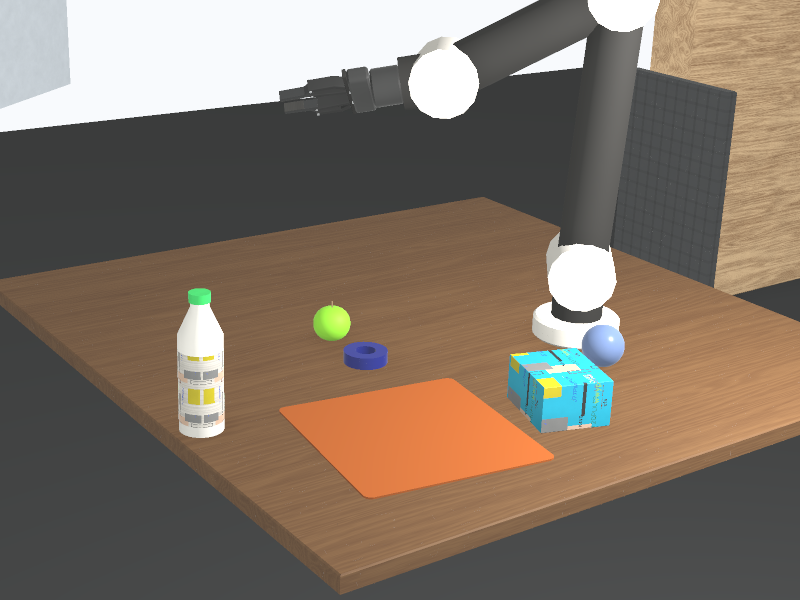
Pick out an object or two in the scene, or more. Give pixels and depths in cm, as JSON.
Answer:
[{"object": "ball", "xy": [603, 345], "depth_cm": 212.2}, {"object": "box", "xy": [559, 390], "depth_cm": 191.4}]

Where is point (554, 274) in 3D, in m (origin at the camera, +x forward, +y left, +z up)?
(2.193, -0.245, 0.040)

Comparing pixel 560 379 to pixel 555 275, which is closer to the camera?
pixel 560 379

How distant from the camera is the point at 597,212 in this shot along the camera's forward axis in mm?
2172

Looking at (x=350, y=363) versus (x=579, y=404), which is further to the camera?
(x=350, y=363)

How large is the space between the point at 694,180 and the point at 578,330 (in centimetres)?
183.2

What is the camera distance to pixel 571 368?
1.97m

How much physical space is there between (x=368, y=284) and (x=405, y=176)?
10.413 feet

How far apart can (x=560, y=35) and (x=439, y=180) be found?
3.49 meters

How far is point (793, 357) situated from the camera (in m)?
2.23

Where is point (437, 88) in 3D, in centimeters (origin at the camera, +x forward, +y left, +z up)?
(212.4, -5.8, 32.4)

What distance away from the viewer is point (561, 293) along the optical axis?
220.3cm

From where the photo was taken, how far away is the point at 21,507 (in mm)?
2983

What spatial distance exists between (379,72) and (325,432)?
59.8cm

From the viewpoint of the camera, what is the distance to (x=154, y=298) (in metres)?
2.38

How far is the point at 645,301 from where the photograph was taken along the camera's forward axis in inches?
96.35

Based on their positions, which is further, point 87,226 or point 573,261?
point 87,226

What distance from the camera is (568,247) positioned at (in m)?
2.19
